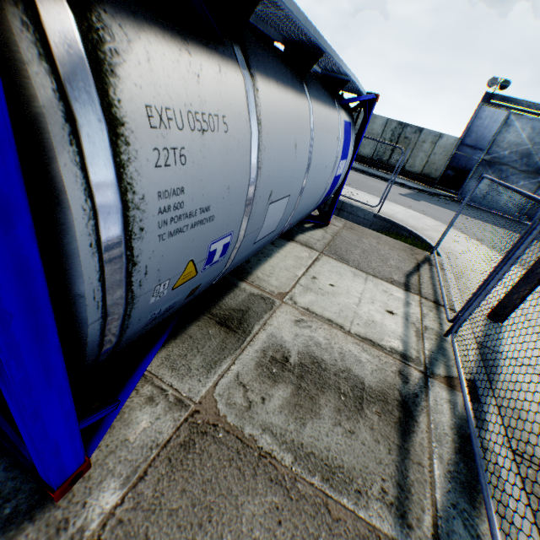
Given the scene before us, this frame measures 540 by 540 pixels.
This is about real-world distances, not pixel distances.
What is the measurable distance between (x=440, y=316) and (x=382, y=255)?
6.88 feet

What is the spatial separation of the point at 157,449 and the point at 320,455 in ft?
4.32

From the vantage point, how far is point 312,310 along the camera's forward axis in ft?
13.0

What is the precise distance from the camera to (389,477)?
2.27 m

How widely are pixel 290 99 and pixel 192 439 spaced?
3201 millimetres

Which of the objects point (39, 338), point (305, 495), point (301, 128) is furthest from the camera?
point (301, 128)

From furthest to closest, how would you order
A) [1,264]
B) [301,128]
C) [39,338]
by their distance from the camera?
1. [301,128]
2. [39,338]
3. [1,264]

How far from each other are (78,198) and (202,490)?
6.66ft

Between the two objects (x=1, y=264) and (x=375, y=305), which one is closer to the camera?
(x=1, y=264)

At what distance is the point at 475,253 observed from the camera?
848 centimetres

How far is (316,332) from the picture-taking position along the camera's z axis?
3572 mm

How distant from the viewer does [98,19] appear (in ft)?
3.39

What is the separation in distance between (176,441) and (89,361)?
998 mm

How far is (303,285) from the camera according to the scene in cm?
444

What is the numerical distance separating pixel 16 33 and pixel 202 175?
930 mm

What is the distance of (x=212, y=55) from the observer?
1.65m

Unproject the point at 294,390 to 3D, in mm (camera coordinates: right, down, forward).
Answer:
(245, 1225, 2750)

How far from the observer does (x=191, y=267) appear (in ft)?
6.51

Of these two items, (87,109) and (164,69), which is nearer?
(87,109)

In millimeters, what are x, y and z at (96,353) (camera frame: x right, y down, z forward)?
(-1019, 488, 1587)

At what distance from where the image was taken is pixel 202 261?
6.91 feet

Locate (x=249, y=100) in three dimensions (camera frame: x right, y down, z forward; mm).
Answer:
(-154, -1259, 2010)

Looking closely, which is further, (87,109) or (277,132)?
(277,132)
